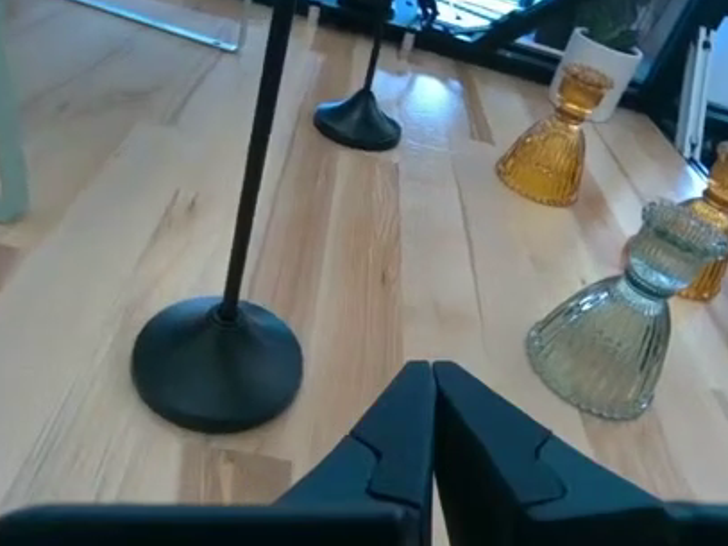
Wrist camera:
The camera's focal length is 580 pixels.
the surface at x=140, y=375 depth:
228 mm
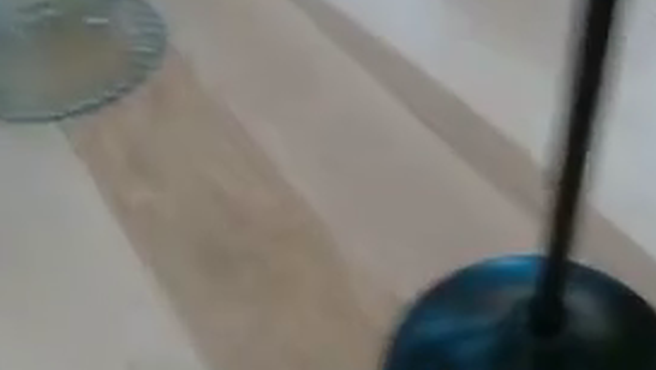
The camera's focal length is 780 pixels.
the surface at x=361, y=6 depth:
287 mm
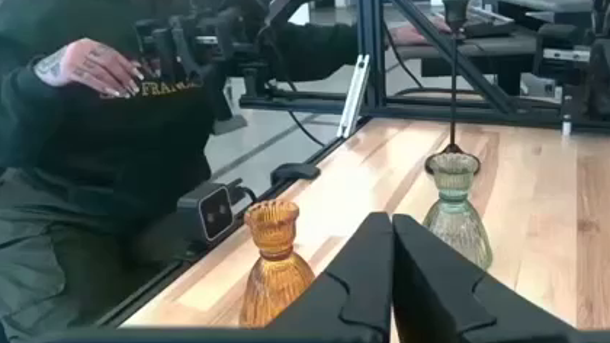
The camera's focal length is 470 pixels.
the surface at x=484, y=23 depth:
1076 mm
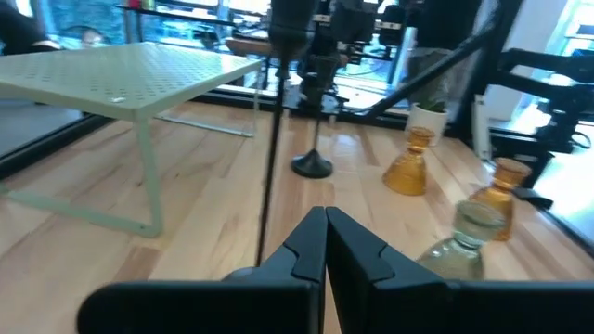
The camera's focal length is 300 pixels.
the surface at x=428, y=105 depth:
654 mm
